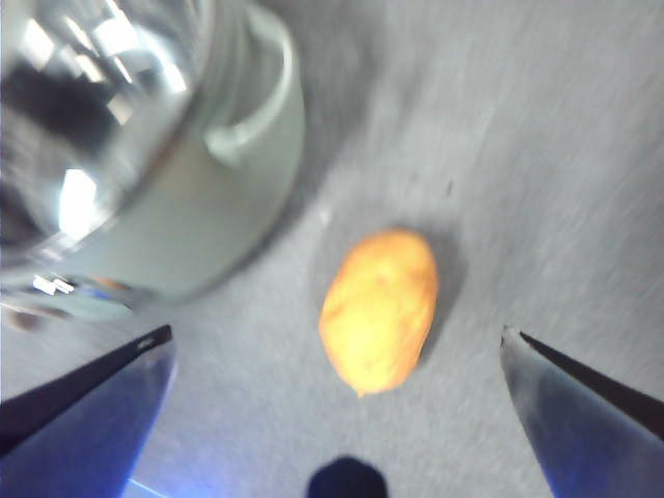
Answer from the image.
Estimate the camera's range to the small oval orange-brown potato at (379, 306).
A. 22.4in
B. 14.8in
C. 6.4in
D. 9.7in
D.
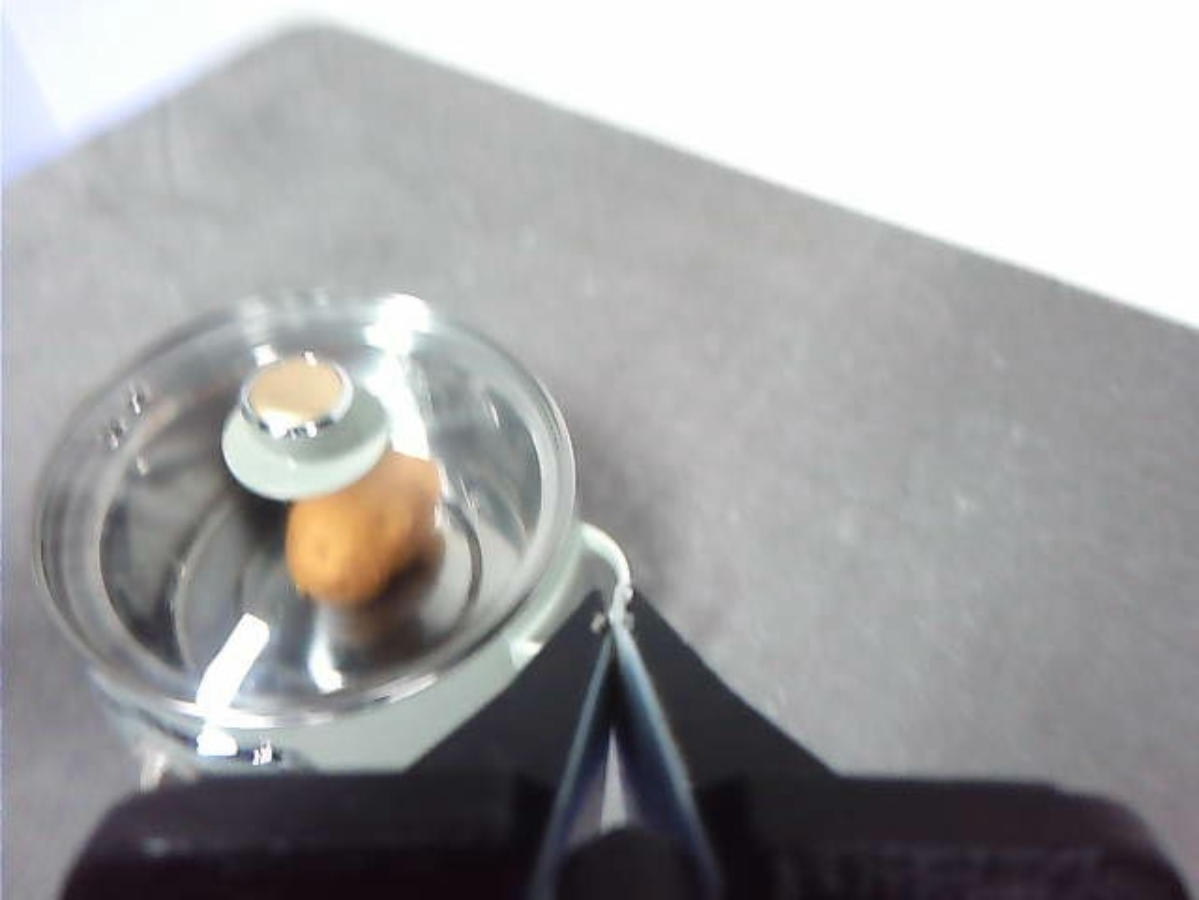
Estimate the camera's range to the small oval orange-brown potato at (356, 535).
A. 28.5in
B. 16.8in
B.
